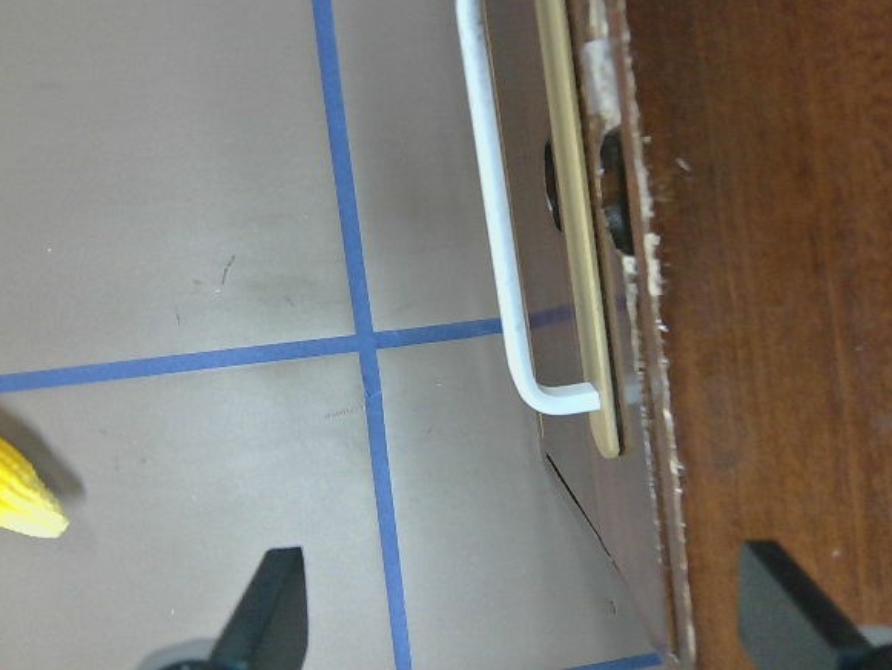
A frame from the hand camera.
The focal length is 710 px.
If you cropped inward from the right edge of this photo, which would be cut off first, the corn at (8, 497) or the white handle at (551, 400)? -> The white handle
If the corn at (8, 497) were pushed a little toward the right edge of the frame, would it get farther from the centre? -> No
